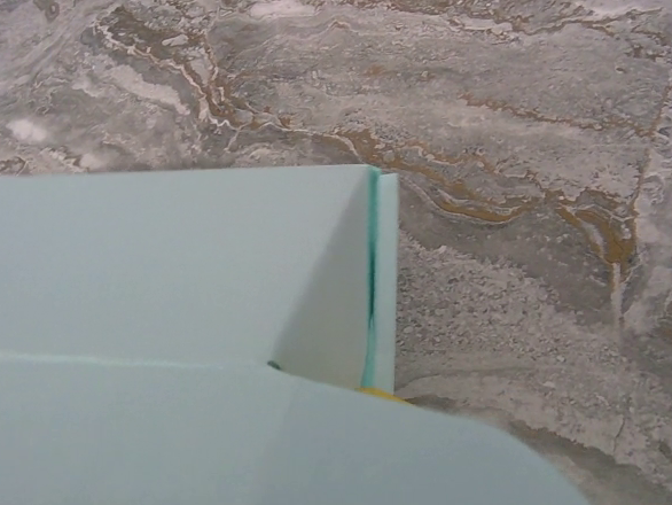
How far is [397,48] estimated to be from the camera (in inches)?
8.38

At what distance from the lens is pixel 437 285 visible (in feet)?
0.536

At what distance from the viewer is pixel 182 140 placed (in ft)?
0.728

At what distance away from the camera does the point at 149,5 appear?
274 millimetres

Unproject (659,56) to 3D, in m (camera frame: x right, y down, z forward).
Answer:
(0.133, -0.080, 0.178)

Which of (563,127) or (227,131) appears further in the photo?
(227,131)

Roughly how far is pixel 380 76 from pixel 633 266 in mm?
133

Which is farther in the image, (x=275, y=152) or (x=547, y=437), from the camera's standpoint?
(x=275, y=152)

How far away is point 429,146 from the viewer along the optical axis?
0.615 feet

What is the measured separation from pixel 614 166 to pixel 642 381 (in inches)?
3.09

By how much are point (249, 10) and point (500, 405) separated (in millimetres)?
237

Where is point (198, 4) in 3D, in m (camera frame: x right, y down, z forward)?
(-0.081, -0.147, 0.263)

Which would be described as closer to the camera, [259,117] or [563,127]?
[563,127]

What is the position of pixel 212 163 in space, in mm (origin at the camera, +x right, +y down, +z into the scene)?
(-58, -42, 212)

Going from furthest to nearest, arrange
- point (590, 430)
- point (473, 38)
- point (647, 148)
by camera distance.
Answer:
point (473, 38) → point (647, 148) → point (590, 430)

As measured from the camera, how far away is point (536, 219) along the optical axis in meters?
0.164

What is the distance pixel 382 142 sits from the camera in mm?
194

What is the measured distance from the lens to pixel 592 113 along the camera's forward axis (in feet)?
0.575

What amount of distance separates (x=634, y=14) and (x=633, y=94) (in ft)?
0.146

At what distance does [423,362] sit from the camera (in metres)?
0.154

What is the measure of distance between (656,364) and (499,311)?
4.9cm

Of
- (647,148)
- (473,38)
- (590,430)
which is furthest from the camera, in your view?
(473,38)
